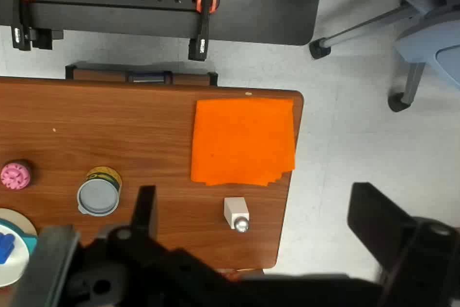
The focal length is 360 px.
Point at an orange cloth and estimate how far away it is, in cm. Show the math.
Position in the image: (243, 132)
Opposite edges: (193, 141), (294, 142)
Size in the image = sqrt((294 - 193)^2 + (142 - 141)^2) = 101 px
Actual size ≈ 17.4 cm
Depth = focal length * actual size / size in the image = 360 * 17.4 / 101 = 62.0 cm
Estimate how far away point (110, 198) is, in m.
0.569
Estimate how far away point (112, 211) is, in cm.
57.8
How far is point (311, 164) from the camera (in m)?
1.459
